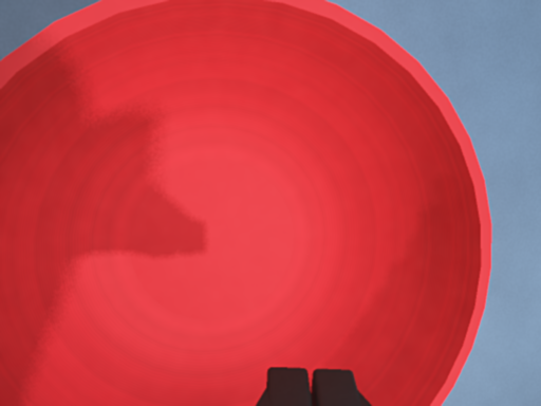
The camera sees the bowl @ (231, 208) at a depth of 6 inches.
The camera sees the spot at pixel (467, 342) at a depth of 5 inches.
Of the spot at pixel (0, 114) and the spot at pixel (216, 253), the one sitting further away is the spot at pixel (216, 253).
